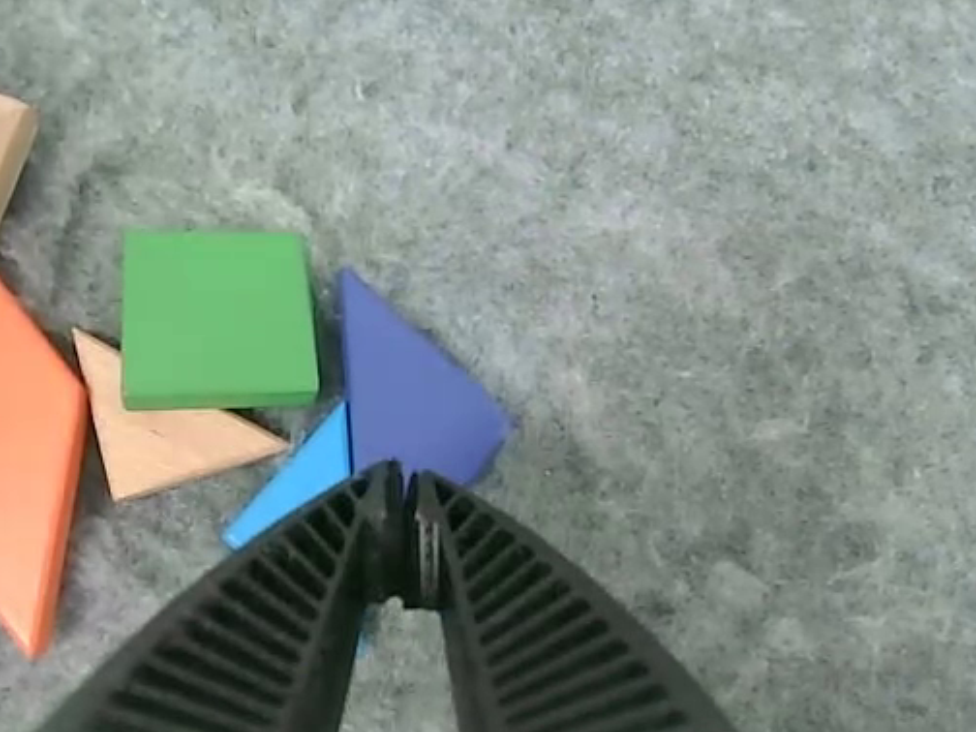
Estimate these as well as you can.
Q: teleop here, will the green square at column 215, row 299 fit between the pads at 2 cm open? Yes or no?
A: no
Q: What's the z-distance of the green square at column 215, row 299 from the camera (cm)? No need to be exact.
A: 17 cm
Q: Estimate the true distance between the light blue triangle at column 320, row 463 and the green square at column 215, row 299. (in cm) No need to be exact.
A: 4 cm
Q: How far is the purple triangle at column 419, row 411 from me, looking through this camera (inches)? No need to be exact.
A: 7 in
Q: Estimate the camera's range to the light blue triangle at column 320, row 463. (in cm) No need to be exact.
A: 17 cm
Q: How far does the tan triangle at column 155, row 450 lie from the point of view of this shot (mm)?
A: 164 mm
